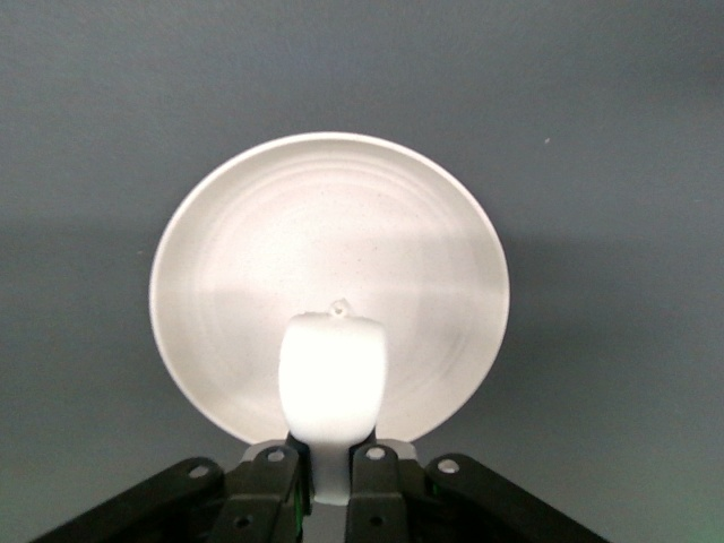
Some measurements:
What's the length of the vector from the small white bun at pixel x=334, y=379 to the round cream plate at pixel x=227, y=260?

Looks like 15.1 cm.

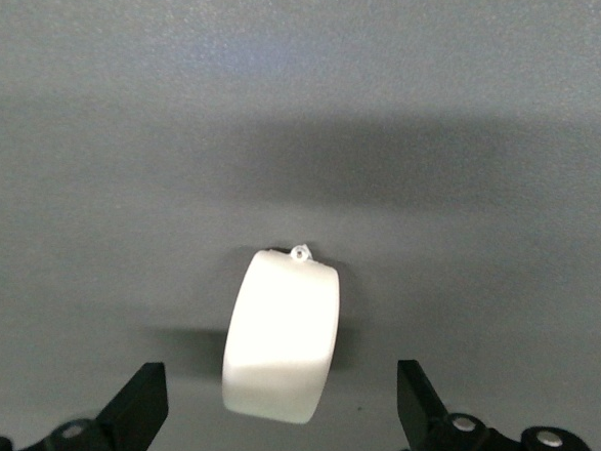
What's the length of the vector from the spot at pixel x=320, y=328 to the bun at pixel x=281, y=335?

Looks like 1.4 cm.

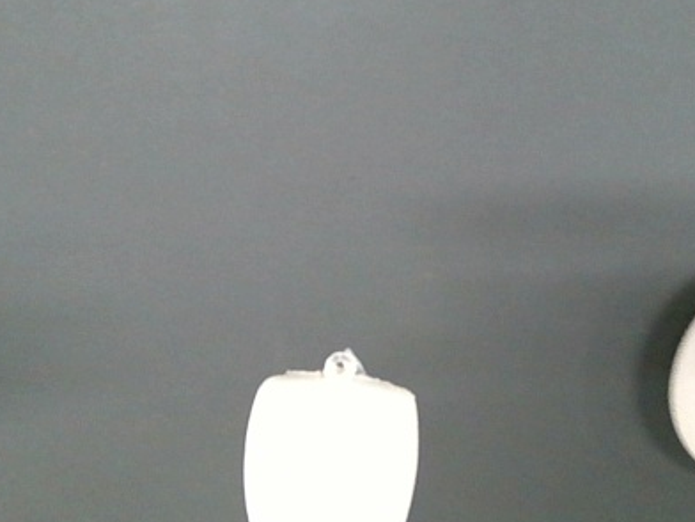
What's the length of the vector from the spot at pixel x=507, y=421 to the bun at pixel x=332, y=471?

Looks like 41.1 cm.

